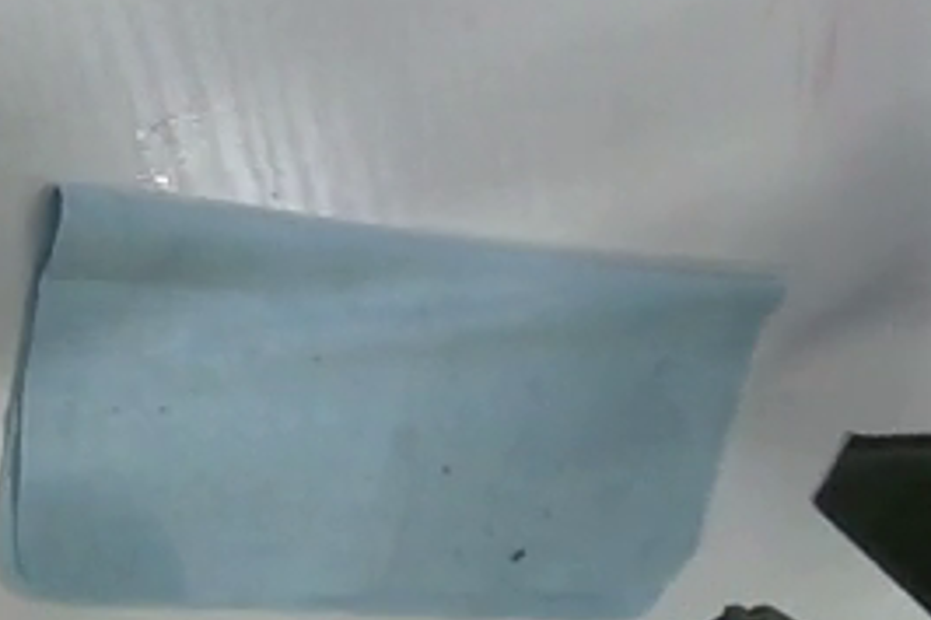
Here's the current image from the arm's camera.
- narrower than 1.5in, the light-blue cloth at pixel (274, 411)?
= no
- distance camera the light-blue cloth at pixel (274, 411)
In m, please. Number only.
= 0.224
